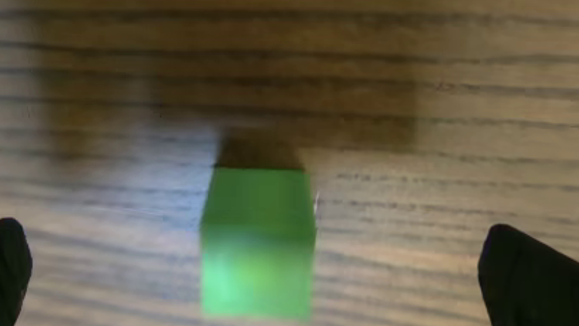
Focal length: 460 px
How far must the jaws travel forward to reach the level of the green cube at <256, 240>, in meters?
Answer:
About 0.013 meters.
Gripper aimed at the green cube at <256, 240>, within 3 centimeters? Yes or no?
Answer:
yes
